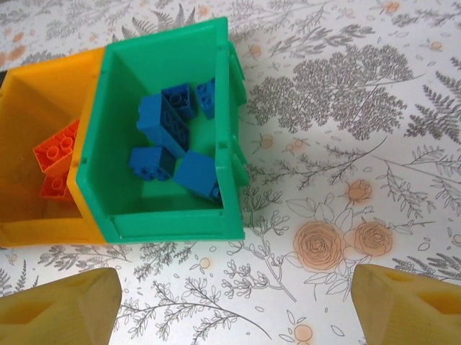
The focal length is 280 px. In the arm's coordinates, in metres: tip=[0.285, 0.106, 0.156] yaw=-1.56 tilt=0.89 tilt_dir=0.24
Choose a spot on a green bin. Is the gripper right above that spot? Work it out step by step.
Green bin: at (173, 225)
Spot straight below the gripper: (285, 289)
Offset right in the image ~ -0.079 m
Offset up in the image ~ 0.048 m
Image right, in the arm's axes = (cos(yaw), sin(yaw)) = (cos(-1.56), sin(-1.56)) = (0.011, -1.000)
Image up, in the arm's axes = (-sin(yaw), cos(yaw)) = (1.000, 0.011)
Move = offset right * image right + offset up * image up = -0.079 * (0.011, -1.000) + 0.048 * (1.000, 0.011) = (0.047, 0.080) m
Target = tip + move = (0.285, 0.106) + (0.047, 0.080) = (0.332, 0.186) m
Length of the move = sqrt(0.047**2 + 0.080**2) = 0.093 m
Lined up (within 0.02 m)? 0.093 >= 0.02, so no
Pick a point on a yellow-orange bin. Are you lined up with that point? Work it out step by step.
Yellow-orange bin: at (29, 93)
Spot straight below the gripper: (285, 289)
Offset right in the image ~ -0.249 m
Offset up in the image ~ 0.199 m
Image right, in the arm's axes = (cos(yaw), sin(yaw)) = (cos(-1.56), sin(-1.56)) = (0.011, -1.000)
Image up, in the arm's axes = (-sin(yaw), cos(yaw)) = (1.000, 0.011)
Move = offset right * image right + offset up * image up = -0.249 * (0.011, -1.000) + 0.199 * (1.000, 0.011) = (0.196, 0.251) m
Target = tip + move = (0.285, 0.106) + (0.196, 0.251) = (0.481, 0.357) m
Length of the move = sqrt(0.196**2 + 0.251**2) = 0.318 m
Lined up (within 0.02 m)? 0.318 >= 0.02, so no
